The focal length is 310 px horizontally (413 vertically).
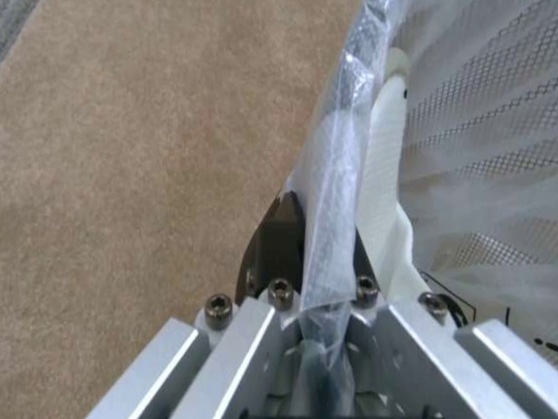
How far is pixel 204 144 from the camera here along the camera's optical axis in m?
0.46

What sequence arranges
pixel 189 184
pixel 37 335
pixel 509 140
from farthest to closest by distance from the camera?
pixel 189 184, pixel 37 335, pixel 509 140

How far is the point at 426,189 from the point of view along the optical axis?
10.20 inches

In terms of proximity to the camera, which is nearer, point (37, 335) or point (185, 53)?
point (37, 335)

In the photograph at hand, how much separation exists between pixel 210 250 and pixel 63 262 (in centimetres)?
17.5

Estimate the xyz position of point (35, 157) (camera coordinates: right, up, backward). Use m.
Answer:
(-0.320, 0.052, -0.397)

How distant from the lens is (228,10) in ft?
1.84

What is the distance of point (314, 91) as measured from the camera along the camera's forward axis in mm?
543

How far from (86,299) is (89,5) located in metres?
0.37

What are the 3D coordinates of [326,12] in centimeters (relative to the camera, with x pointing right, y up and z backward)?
(9.4, 29.4, -62.0)

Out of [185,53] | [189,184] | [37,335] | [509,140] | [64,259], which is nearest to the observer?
[509,140]

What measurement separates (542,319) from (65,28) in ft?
2.07

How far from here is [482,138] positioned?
21.5 cm

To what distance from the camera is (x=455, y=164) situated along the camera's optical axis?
0.24 metres

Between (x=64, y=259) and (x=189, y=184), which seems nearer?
(x=64, y=259)

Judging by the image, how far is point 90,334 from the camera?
0.34 metres

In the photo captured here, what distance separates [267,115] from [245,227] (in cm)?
15.6

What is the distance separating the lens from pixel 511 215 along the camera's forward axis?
0.718ft

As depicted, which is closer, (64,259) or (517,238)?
(517,238)

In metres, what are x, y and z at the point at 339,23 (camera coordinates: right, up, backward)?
(0.119, 0.276, -0.617)

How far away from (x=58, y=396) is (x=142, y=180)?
21.2 centimetres

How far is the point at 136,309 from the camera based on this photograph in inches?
14.34

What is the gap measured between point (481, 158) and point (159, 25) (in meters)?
0.50
